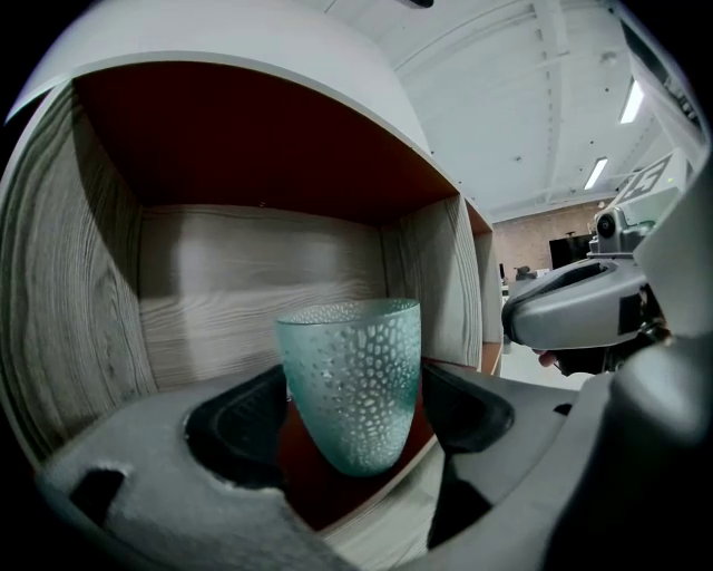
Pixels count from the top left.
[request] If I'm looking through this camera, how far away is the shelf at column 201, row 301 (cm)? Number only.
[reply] 11.5
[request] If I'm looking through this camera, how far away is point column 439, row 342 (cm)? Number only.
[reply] 20.0
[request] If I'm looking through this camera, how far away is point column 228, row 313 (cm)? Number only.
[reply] 13.0
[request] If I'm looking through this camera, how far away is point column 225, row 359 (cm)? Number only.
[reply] 12.2
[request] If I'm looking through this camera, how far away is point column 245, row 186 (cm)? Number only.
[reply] 11.4
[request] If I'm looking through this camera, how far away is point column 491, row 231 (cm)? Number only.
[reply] 31.5
